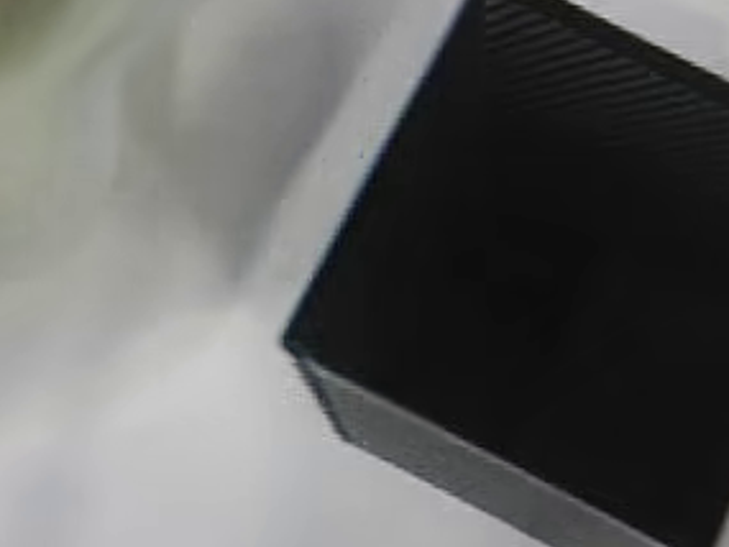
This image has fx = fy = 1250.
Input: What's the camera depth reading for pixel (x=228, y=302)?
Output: 0.304 m
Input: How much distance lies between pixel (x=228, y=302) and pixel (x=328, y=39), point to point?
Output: 0.072 m
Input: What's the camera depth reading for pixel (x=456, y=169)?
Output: 0.202 m
